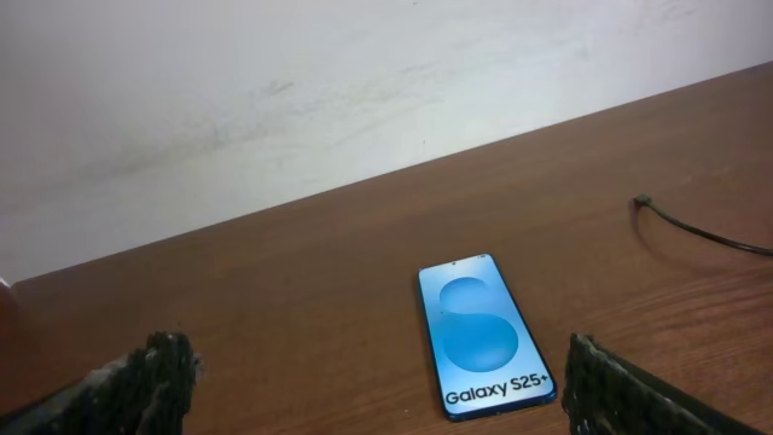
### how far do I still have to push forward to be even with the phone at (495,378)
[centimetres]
Around 12.1 centimetres to go.

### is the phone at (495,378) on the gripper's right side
yep

